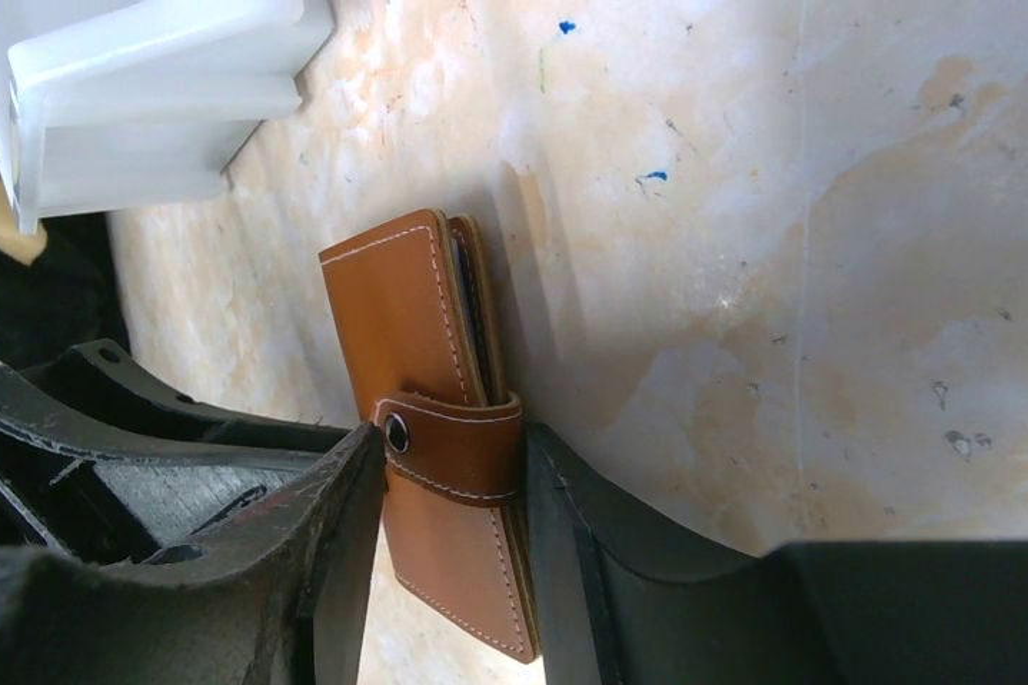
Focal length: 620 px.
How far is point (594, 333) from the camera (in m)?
0.130
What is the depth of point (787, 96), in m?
0.090
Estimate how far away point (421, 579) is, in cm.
18.4
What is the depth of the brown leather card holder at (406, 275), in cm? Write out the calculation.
Physical size ≈ 11.1 cm
Edge pixels: (393, 221), (495, 647)
Apparent size = √((495 - 393)² + (647 - 221)²) = 438 px
Depth = focal length · physical size / apparent size = 620 · 11.1 / 438 = 15.7 cm
